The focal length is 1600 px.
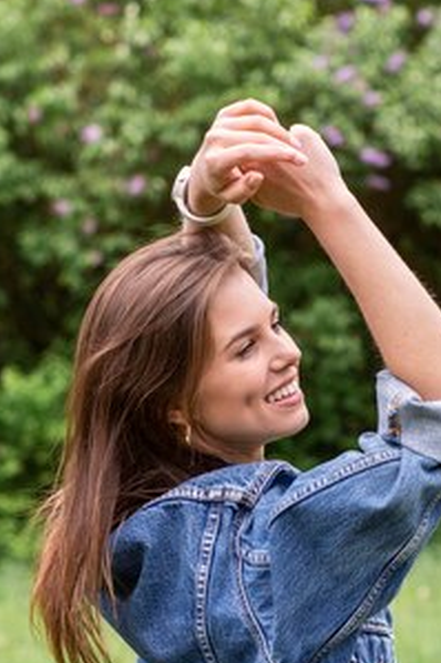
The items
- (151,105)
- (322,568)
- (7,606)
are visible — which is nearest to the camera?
(322,568)

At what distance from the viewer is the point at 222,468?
1556 mm

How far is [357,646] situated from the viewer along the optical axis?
1.52 meters

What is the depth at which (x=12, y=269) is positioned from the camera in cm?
815

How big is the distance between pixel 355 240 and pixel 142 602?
40 centimetres

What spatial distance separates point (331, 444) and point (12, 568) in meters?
1.89

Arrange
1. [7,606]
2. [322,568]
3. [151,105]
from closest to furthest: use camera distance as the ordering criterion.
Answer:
[322,568], [7,606], [151,105]

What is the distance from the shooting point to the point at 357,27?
7.07 metres

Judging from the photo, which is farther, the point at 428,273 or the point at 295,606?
the point at 428,273

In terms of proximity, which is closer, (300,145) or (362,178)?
(300,145)

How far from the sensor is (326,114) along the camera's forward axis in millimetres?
7135

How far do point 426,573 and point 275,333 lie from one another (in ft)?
16.2

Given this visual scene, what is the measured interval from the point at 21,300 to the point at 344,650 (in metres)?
6.91

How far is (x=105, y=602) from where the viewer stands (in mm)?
1563

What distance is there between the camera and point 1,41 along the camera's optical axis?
7430mm

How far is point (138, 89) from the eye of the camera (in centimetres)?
738

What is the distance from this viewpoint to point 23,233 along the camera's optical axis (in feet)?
24.9

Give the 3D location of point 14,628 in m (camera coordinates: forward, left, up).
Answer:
(5.66, 0.74, -1.06)

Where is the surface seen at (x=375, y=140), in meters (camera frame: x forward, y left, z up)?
(7.28, -0.70, 0.86)

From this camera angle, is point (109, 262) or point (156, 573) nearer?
point (156, 573)

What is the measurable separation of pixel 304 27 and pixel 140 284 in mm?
5810

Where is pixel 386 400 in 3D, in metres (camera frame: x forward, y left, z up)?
(1.39, -0.15, -0.06)

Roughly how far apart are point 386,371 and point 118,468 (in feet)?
1.09
